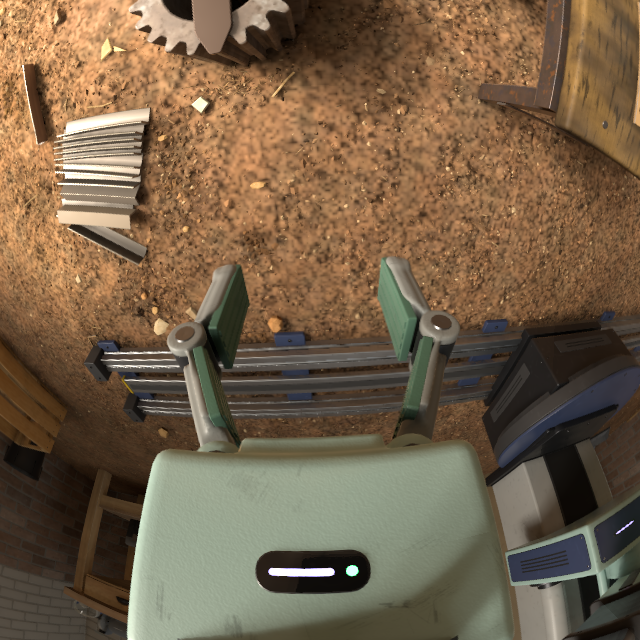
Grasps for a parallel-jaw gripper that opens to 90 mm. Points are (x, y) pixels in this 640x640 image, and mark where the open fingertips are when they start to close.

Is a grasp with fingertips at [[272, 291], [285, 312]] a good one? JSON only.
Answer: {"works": false, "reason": "misses"}

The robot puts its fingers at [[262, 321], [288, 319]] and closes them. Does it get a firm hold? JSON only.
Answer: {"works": true}

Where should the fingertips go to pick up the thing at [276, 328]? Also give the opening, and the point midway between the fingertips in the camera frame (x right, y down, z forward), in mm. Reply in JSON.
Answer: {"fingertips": [[262, 319], [289, 322]], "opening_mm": 51, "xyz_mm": [-82, 1, 554]}

